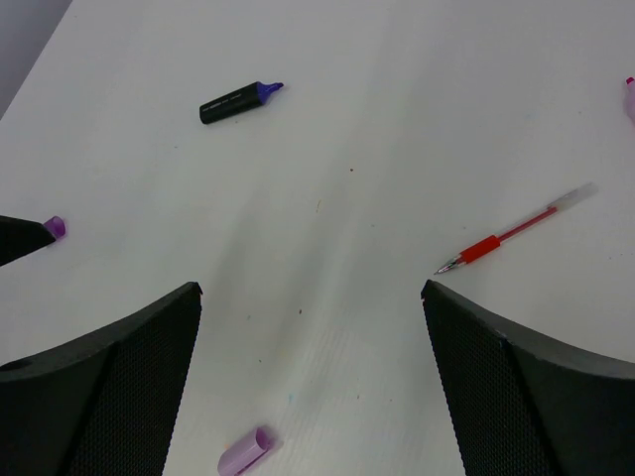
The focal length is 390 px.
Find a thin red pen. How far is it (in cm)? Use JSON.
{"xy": [576, 195], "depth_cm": 29.4}
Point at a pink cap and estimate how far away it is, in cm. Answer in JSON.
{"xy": [245, 451], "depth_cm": 29.0}
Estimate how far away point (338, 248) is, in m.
0.339
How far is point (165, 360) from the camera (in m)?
0.115
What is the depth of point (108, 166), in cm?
45.8
